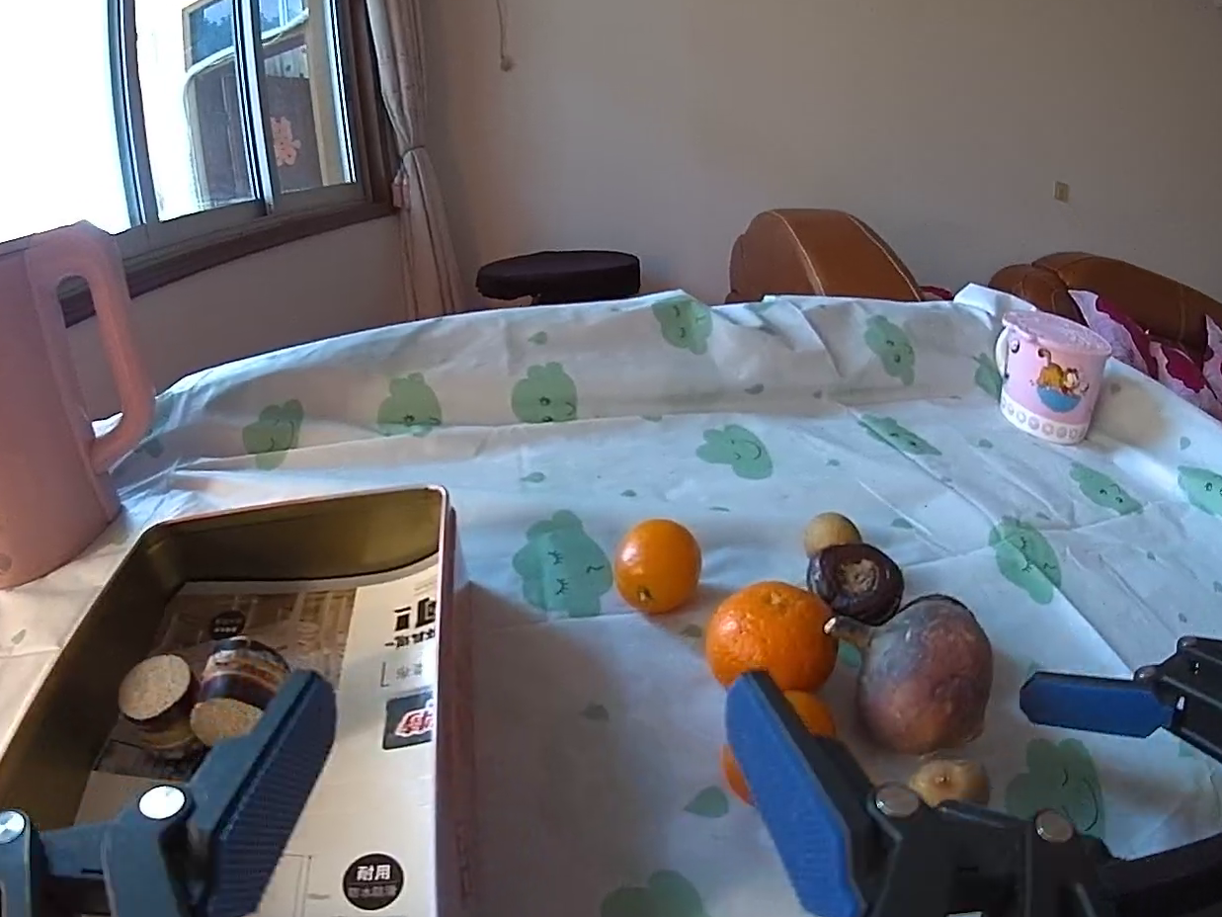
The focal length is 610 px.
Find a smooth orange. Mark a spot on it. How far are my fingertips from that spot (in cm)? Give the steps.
Where the fingertips would meet: pixel (527, 676), depth ≈ 13.1 cm
Smooth orange: pixel (657, 562), depth ≈ 22.7 cm
Forward = object depth − fingertip depth = 22.7 − 13.1 = 9.6 cm
Right of the fingertips ≈ 5.0 cm
Down from the fingertips ≈ -1.8 cm
Straight-line distance = √(forward² + right² + down²) = √(9.6² + 5.0² + (-1.8)²) = 11.0 cm
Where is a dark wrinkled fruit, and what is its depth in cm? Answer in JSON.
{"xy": [855, 581], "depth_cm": 21.0}
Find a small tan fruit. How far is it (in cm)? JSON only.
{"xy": [937, 782], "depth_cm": 13.1}
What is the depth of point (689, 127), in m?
1.986
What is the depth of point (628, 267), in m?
1.953
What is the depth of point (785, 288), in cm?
137.8
